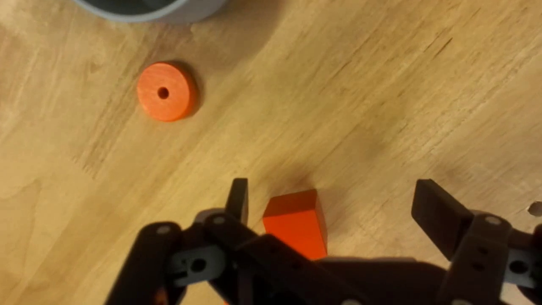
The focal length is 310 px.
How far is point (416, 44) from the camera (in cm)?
16.9
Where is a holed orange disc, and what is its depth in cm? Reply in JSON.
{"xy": [172, 95], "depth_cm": 19.0}
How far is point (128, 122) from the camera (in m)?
0.211
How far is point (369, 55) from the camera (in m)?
0.175
